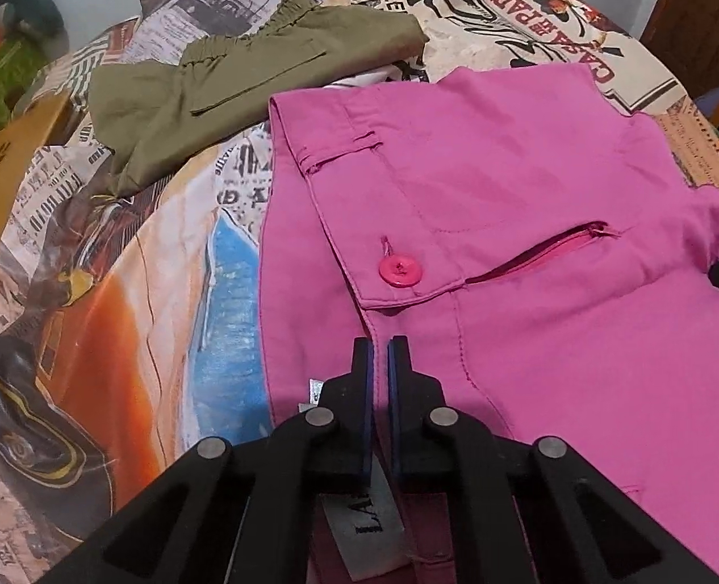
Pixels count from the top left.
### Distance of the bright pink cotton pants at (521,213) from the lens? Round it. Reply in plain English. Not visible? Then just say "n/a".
It's 0.15 m away.

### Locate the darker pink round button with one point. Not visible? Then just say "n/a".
(400,271)

